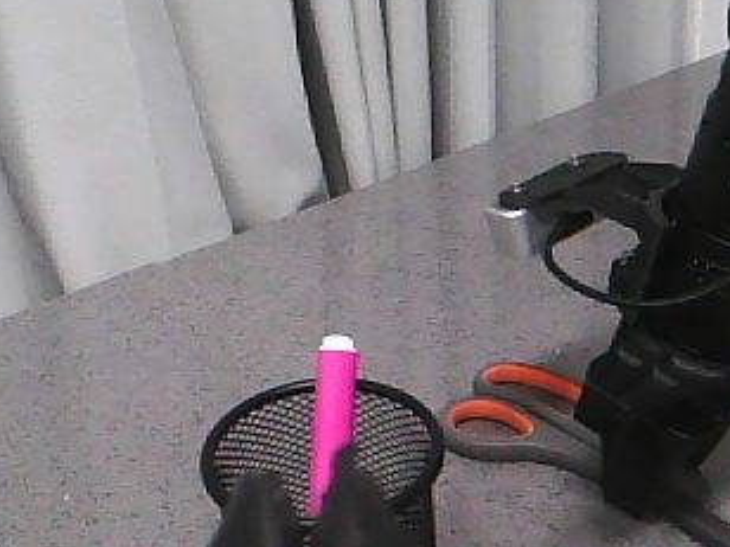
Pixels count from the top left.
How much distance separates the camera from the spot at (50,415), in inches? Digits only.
24.6
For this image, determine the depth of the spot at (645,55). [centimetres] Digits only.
104.7
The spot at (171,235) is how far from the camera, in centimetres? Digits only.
78.0
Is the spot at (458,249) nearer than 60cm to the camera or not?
nope
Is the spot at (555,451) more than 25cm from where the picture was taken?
yep
